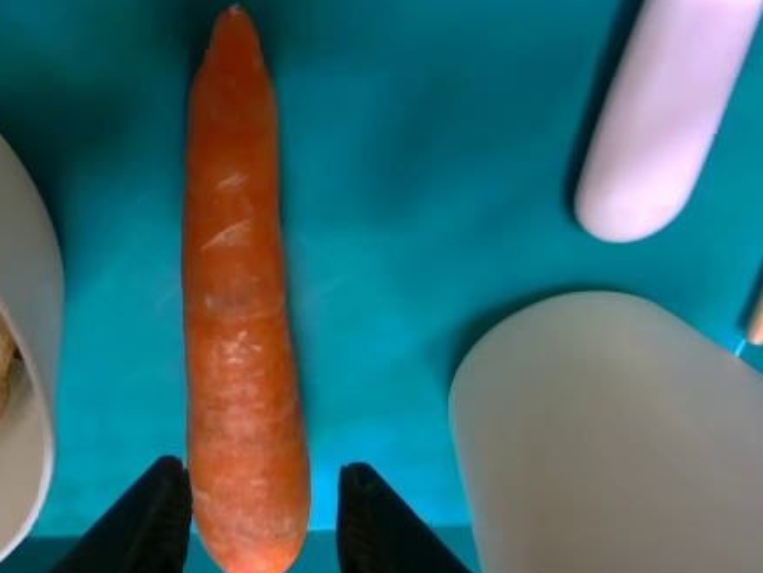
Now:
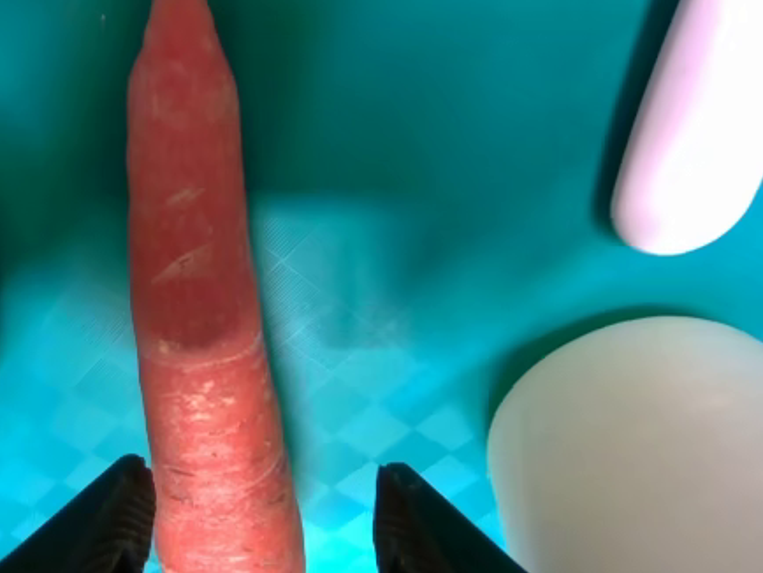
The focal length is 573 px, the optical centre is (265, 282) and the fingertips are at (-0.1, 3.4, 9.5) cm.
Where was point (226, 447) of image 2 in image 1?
[253, 386]
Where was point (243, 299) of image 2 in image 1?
[273, 266]
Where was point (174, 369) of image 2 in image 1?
[216, 320]
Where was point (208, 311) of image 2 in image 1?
[245, 274]
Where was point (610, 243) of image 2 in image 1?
[572, 226]
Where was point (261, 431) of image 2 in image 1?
[281, 376]
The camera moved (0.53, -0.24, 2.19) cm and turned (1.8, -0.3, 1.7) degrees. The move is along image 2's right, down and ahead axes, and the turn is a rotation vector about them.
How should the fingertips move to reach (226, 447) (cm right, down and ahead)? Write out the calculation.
Same point in image 1: (253, 386)
Lens distortion: small
With the camera's turn undone = (253, 386) rotated by (-1.8, 0.3, -1.7) degrees = (259, 405)
Shift in y = 405 - 447 = -42 px
Pixels from centre = 405 - 282 = 123 px
Depth = (focal length * move down - pixels from centre * move ahead) / shift = (573 * (-0.24) - 123 * 2.19) / (-42) = (-137.52 - 269.37) / (-42) = -406.89 / (-42) = 9.7 cm
Right of the camera = (x - centre x) * depth / focal length = (226 - 265) * 9.7 / 573 = -0.7 cm
Down from the camera = (y - centre y) * depth / focal length = (447 - 282) * 9.7 / 573 = 2.8 cm
From the fingertips = (right, down, depth) - fingertips = (-0.7, 2.8, 9.7) - (-0.1, 3.4, 9.5) = (-0.6, -0.6, 0.2) cm
If I closed now, would that point be between the fingertips? yes
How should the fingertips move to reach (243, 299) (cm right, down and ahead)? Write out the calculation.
Same point in image 1: (273, 266)
Lens distortion: small
With the camera's turn undone = (273, 266) rotated by (-1.8, 0.3, -1.7) degrees = (276, 284)
Shift in x = 276 - 243 = 33 px
Pixels from centre = 276 - 265 = 11 px
Depth = (focal length * move right - pixels from centre * move ahead) / shift = (573 * 0.53 - 11 * 2.19) / 33 = (303.69 - 24.09) / 33 = 279.6 / 33 = 8.5 cm
Right of the camera = (x - centre x) * depth / focal length = (243 - 265) * 8.5 / 573 = -0.3 cm
Down from the camera = (y - centre y) * depth / focal length = (299 - 282) * 8.5 / 573 = 0.3 cm
From the fingertips = (right, down, depth) - fingertips = (-0.3, 0.3, 8.5) - (-0.1, 3.4, 9.5) = (-0.2, -3.1, -1.0) cm
If I closed now, would that point be between the fingertips? no
